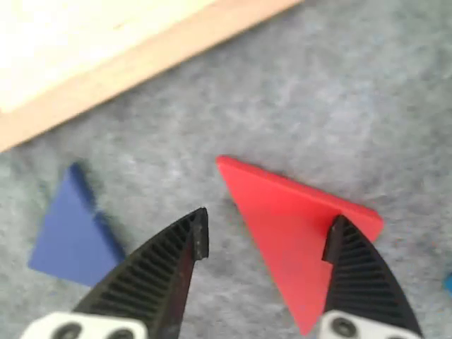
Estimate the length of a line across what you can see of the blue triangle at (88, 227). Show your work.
Real size ≈ 3.0 cm
Edge pixels: (46, 213), (116, 236)
Size in the image = sqrt((116 - 46)^2 + (236 - 213)^2) = 74 px
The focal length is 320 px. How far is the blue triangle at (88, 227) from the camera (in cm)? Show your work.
Distance from the camera = focal length * real size / size in the image = 320 * 3.0 / 74 = 13.0 cm
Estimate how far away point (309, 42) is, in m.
0.106
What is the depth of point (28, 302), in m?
0.164
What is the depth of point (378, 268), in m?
0.093
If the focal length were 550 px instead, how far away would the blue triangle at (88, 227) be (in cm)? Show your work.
Distance from the camera = focal length * real size / size in the image = 550 * 3.0 / 74 = 22.3 cm
